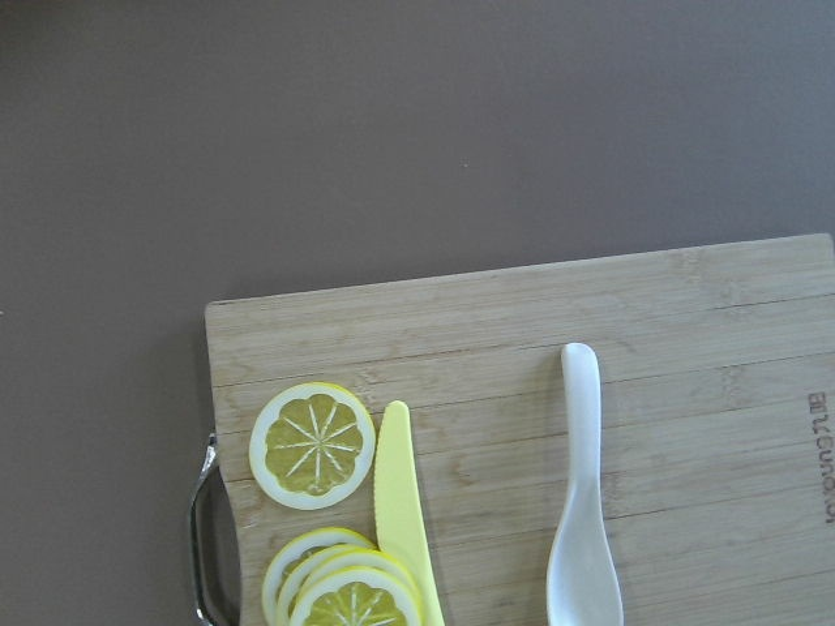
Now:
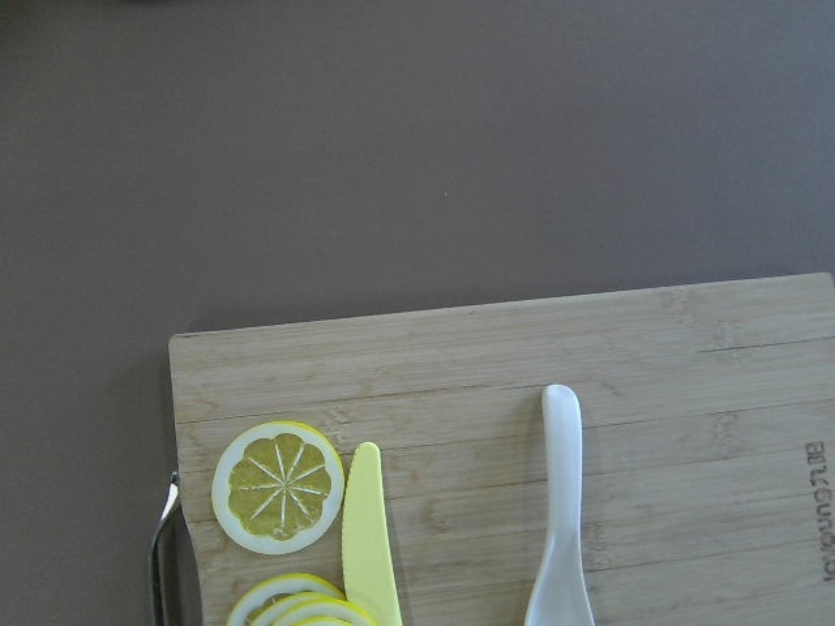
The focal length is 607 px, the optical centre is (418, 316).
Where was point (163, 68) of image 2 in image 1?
[185, 41]
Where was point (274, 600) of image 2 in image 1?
[310, 553]
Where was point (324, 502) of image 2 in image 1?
[356, 459]
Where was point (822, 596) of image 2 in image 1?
[825, 537]
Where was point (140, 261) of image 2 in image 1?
[169, 232]
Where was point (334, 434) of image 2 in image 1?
[365, 395]
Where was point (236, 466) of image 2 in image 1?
[272, 426]
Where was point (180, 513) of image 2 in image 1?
[218, 473]
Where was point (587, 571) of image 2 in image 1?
[606, 519]
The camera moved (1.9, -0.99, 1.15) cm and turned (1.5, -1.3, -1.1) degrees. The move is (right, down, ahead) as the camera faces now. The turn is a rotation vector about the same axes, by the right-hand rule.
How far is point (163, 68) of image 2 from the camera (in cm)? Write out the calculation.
Match in image 1: (185, 41)
Lens distortion: small
Without the rotation = (185, 41) rotated by (-1.5, 1.3, 1.1) degrees = (208, 58)
Shift in x = 208 - 163 = 45 px
Pixels from centre = 208 - 418 = -210 px
Depth = (focal length * move right - pixels from centre * move ahead) / shift = (607 * 1.9 - (-210) * 1.15) / 45 = (1153.3 - (-241.5)) / 45 = 1394.8 / 45 = 31.0 cm
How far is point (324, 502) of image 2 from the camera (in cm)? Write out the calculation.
Match in image 1: (356, 459)
Lens distortion: small
Without the rotation = (356, 459) rotated by (-1.5, 1.3, 1.1) degrees = (367, 474)
Shift in x = 367 - 324 = 43 px
Pixels from centre = 367 - 418 = -51 px
Depth = (focal length * move right - pixels from centre * move ahead) / shift = (607 * 1.9 - (-51) * 1.15) / 43 = (1153.3 - (-58.65)) / 43 = 1211.95 / 43 = 28.2 cm
